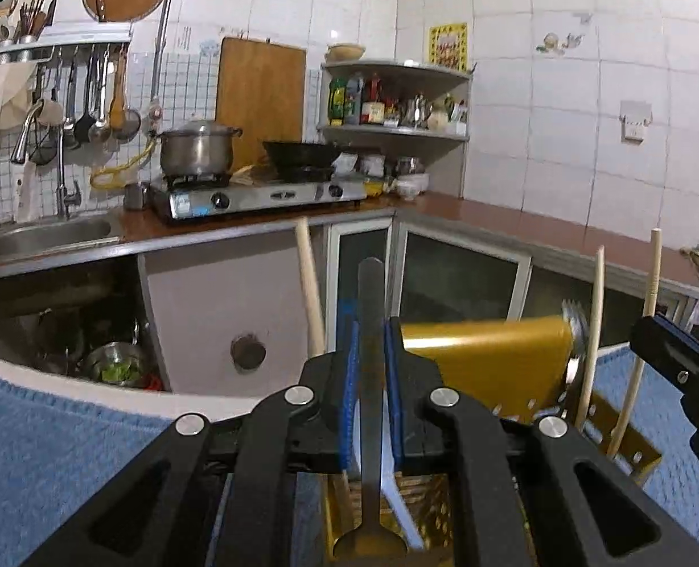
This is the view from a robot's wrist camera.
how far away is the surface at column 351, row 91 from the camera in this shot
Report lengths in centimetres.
152.3
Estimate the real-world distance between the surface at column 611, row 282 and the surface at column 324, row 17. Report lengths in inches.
66.8
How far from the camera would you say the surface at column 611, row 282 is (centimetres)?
76.1
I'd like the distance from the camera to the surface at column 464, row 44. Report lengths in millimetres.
1423
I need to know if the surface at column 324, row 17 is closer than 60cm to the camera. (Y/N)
N
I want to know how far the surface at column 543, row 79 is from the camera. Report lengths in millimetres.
1199
